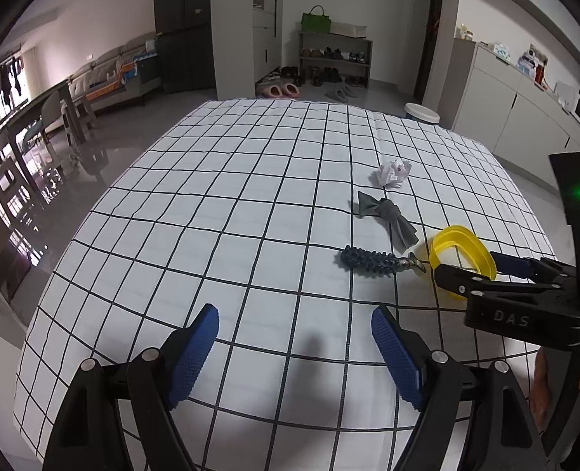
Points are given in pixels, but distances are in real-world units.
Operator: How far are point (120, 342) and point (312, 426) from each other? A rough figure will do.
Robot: around 0.15 metres
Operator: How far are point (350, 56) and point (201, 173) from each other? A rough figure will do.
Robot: around 2.68 metres
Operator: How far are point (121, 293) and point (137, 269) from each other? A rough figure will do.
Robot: around 0.03 metres
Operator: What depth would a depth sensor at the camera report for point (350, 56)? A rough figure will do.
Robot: around 2.01 metres
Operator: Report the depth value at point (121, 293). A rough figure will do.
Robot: around 0.16 metres
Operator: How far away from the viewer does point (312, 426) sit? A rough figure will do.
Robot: around 0.11 metres
